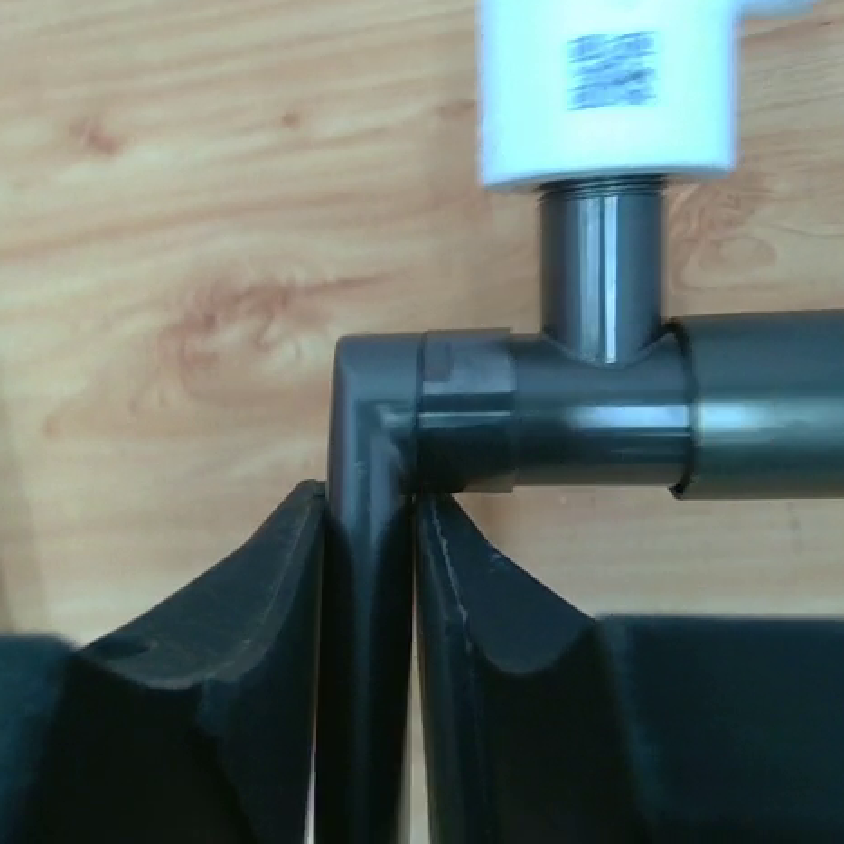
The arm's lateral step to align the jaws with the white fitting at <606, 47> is 3.8 centimeters to the right.
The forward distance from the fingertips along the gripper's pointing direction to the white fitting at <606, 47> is 2.5 centimeters.
